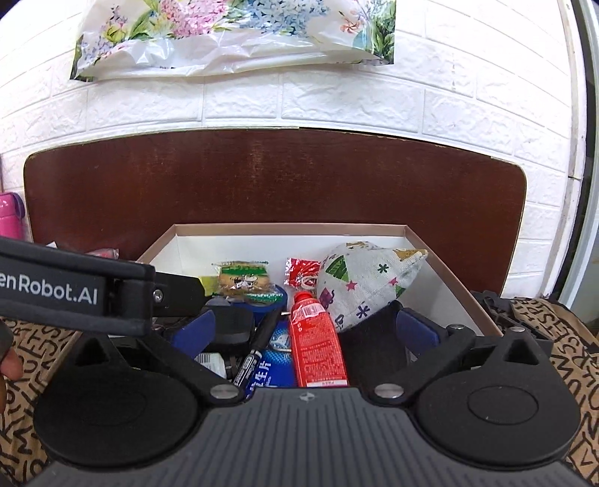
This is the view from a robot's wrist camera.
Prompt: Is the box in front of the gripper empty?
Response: No, it has several items in it.

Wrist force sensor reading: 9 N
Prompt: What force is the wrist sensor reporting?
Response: 9 N

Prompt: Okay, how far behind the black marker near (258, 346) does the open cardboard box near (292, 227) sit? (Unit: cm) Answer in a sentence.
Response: The open cardboard box near (292, 227) is 14.5 centimeters farther back.

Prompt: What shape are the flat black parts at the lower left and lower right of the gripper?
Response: Round, like discs

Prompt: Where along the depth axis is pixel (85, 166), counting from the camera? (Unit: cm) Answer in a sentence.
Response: Pixel (85, 166) sits about 30.6 centimeters away.

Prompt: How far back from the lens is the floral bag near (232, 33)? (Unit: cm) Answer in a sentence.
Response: The camera is 25.7 centimeters from the floral bag near (232, 33).

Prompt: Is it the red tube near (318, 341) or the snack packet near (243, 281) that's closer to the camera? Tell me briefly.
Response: The red tube, I think.

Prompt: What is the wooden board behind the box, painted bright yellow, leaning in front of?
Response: A white brick-patterned wall; the board is dark brown.

